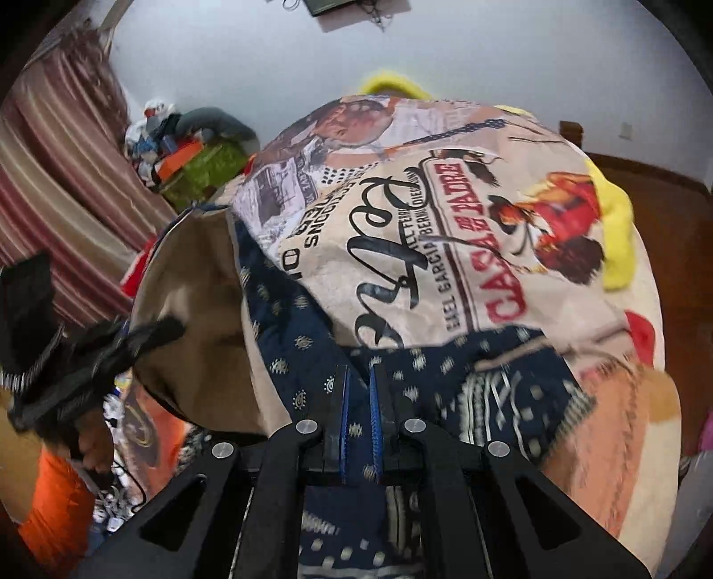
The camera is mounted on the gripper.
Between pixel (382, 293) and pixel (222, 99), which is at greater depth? pixel (222, 99)
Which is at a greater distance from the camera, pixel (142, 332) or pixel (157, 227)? pixel (157, 227)
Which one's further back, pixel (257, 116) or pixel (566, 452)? pixel (257, 116)
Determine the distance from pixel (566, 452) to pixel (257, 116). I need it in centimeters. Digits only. 180.4
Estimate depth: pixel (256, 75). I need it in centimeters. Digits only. 101.4
